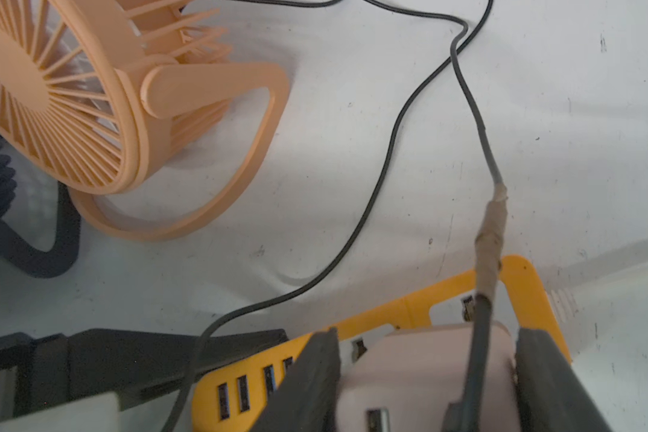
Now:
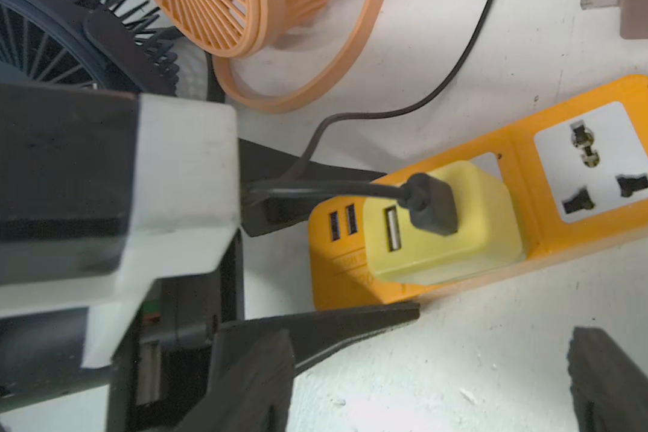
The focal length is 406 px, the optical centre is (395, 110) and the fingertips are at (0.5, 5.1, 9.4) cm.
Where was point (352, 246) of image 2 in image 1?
[242, 427]
